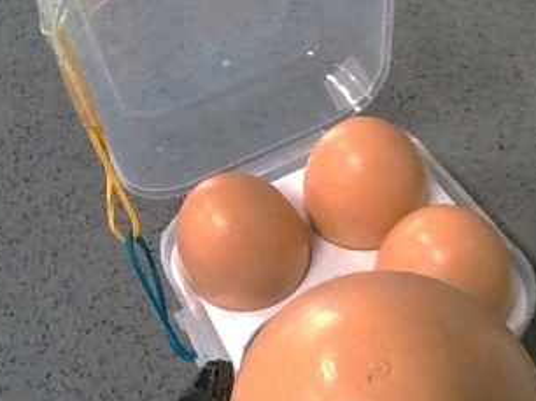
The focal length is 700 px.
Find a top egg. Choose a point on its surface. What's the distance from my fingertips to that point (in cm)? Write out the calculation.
Where the fingertips would meet: at (366, 387), depth ~ 10.0 cm
Top egg: at (366, 179), depth ~ 22.4 cm
Ahead = object depth - fingertip depth = 22.4 - 10.0 = 12.4 cm
Right of the fingertips ~ 1.0 cm
Down from the fingertips ~ -3.9 cm
Distance = sqrt(ahead**2 + right**2 + down**2) = sqrt(12.4**2 + 1.0**2 + (-3.9)**2) = 13.0 cm
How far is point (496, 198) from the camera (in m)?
0.282
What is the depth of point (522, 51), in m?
0.336
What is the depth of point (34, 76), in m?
0.365
